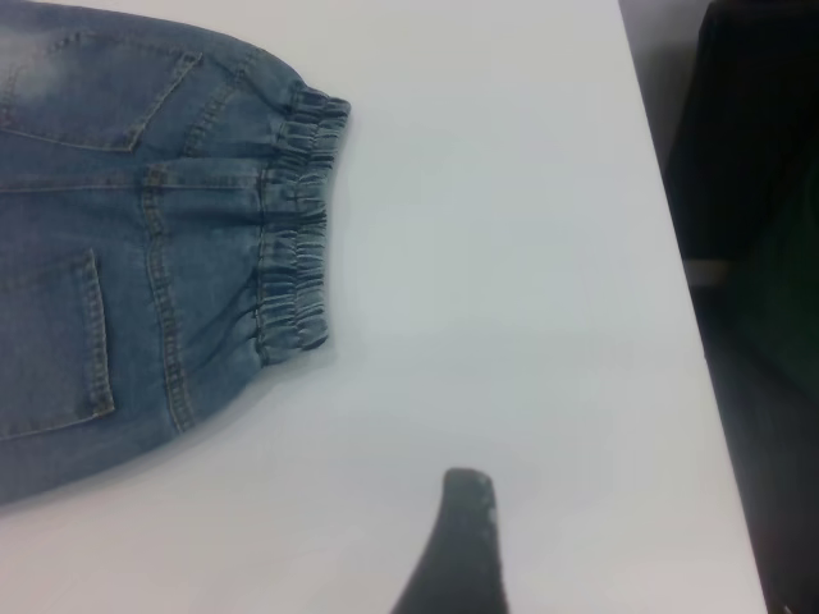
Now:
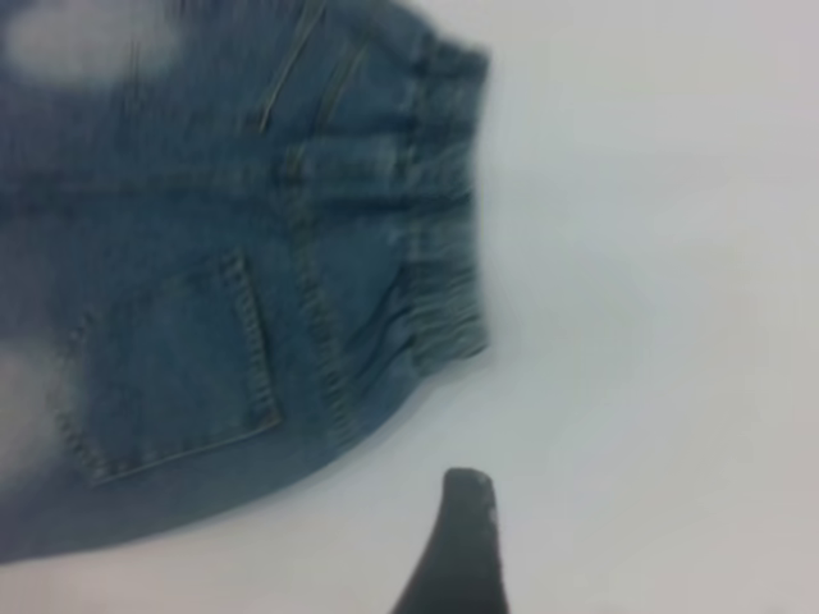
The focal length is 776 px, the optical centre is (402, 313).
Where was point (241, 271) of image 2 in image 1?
[92, 271]
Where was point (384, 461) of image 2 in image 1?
[220, 450]
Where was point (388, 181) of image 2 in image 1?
[247, 197]
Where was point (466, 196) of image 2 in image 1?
[320, 215]
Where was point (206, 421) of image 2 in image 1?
[38, 409]
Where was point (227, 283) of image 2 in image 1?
[77, 280]
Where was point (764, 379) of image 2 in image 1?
[576, 379]
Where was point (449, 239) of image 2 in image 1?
[301, 251]
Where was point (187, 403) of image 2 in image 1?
[20, 392]
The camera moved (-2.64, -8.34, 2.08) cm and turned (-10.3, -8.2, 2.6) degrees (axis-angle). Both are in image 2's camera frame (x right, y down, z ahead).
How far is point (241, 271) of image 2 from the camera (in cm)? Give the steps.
Match in image 1: (92, 271)
Lens distortion: small
Without the rotation = (92, 271) rotated by (10.3, 8.2, -2.6) degrees = (204, 145)
Shift in y = 145 - 271 = -126 px
Pixels from centre = 145 - 313 = -168 px
Depth = (focal length × move down - pixels from centre × move ahead) / shift = (776 × (-8.34) - (-168) × 2.08) / (-126) = (-6471.84 - (-349.44)) / (-126) = -6122.4 / (-126) = 48.6 cm
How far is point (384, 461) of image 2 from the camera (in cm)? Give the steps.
Match in image 1: (220, 450)
Lens distortion: small
Without the rotation = (220, 450) rotated by (10.3, 8.2, -2.6) degrees = (339, 313)
Shift in y = 313 - 461 = -148 px
Pixels from centre = 313 - 313 = 0 px
Depth = (focal length × move down - pixels from centre × move ahead) / shift = (776 × (-8.34) - 0 × 2.08) / (-148) = (-6471.84 - 0) / (-148) = -6471.84 / (-148) = 43.7 cm
